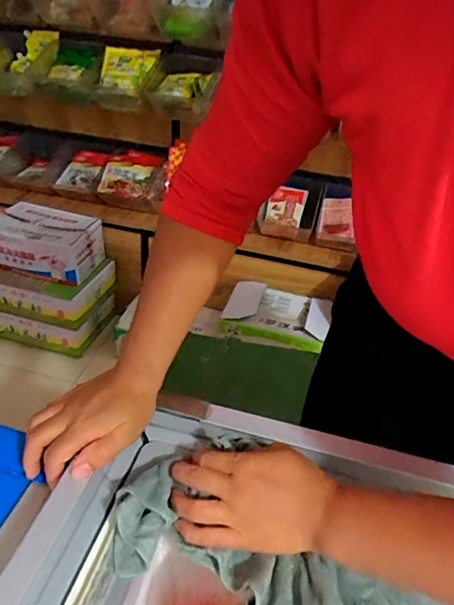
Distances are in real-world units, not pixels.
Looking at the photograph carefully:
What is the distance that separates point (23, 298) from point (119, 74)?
0.778 metres

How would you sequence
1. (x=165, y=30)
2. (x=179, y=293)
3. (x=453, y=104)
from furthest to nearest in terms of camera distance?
(x=165, y=30) → (x=179, y=293) → (x=453, y=104)

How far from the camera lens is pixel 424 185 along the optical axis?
23.1cm

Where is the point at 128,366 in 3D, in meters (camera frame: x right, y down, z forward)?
(-0.097, 0.063, 0.435)

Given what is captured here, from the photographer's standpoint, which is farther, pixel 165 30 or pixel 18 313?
pixel 18 313

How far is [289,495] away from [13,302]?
139.2 cm

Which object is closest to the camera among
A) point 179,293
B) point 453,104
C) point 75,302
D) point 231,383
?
point 453,104

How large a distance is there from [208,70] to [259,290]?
0.686m

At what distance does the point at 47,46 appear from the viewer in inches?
52.51

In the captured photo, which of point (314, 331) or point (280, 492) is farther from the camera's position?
point (314, 331)

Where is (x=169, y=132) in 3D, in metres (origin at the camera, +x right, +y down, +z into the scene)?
(-0.209, -0.617, 1.600)

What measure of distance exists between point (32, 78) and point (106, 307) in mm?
774

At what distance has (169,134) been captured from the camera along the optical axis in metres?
1.613

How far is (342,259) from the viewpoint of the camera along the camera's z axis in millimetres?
1456

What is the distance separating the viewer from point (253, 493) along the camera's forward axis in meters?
0.365

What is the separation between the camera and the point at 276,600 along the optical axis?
1.136 ft

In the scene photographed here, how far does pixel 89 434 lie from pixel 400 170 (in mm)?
336

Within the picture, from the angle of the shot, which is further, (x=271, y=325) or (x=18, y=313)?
(x=18, y=313)

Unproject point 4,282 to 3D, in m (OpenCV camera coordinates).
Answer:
(-0.744, -0.067, 1.471)

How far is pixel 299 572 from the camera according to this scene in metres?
0.366

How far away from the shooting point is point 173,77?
1.295 meters

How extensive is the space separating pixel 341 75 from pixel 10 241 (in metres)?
1.450

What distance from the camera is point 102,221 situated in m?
1.541
